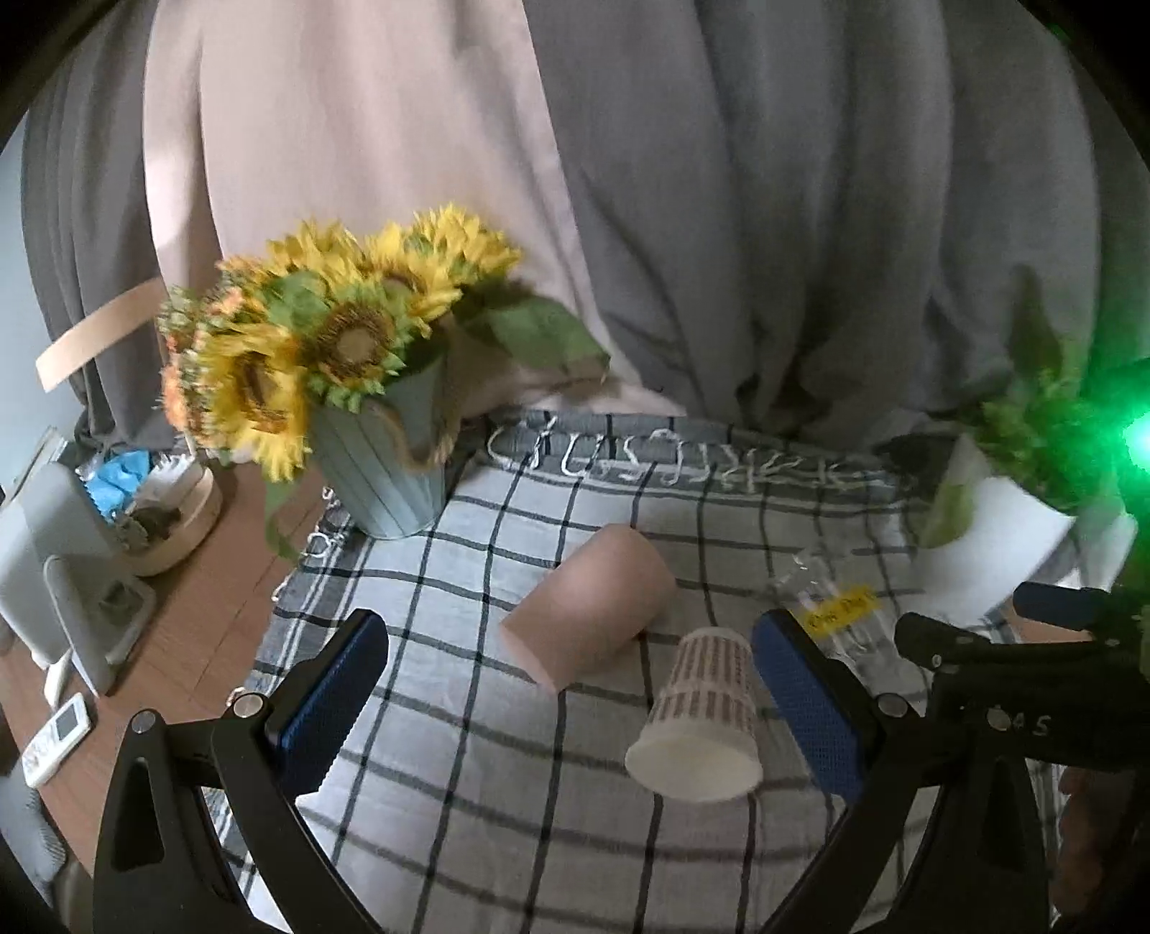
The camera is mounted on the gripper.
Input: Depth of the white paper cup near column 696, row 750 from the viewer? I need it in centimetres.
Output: 18.4 cm or so.
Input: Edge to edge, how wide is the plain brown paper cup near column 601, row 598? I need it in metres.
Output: Best guess: 0.066 m.
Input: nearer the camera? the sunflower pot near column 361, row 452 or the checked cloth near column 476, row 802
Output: I'd say the checked cloth.
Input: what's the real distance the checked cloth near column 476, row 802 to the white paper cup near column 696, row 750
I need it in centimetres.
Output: It's about 13.5 cm.
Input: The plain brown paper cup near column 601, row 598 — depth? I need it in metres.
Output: It's about 0.266 m away.
